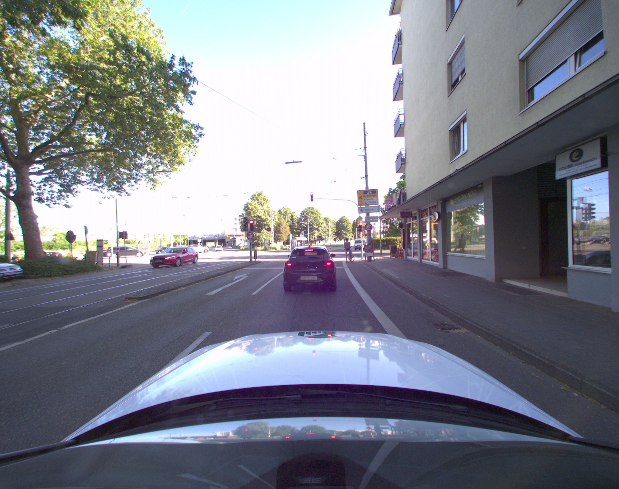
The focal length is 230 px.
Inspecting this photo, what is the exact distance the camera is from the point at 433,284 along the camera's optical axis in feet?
23.6

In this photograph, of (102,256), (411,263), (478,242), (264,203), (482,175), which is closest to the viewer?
(482,175)

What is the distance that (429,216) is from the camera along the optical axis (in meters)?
12.3

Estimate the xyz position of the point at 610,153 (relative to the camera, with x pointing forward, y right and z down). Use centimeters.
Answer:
(398, 509, -153)

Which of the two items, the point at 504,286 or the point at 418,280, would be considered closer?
the point at 504,286

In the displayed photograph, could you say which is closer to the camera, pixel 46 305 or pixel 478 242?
pixel 46 305

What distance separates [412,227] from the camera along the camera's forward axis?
15.2m

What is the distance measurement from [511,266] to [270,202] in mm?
59076

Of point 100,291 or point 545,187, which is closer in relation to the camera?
point 545,187

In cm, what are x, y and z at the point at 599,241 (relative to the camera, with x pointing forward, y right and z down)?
(436, 537, -2)

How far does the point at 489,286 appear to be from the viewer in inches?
257

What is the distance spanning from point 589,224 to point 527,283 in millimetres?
2096

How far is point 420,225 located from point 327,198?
939 cm

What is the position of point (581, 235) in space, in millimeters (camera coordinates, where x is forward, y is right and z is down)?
(4703, 5429, -146)

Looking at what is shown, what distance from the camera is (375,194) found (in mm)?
17397

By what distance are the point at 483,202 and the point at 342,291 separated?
535 cm

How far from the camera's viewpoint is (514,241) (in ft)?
22.9

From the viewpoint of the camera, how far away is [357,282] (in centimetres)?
882

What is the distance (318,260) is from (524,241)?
6.20 meters

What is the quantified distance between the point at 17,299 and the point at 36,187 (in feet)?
55.5

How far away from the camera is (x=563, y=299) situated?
4.81 metres

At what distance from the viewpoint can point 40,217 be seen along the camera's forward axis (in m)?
15.1

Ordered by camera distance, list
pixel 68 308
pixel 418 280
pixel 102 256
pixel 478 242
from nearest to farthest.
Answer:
pixel 68 308, pixel 418 280, pixel 478 242, pixel 102 256
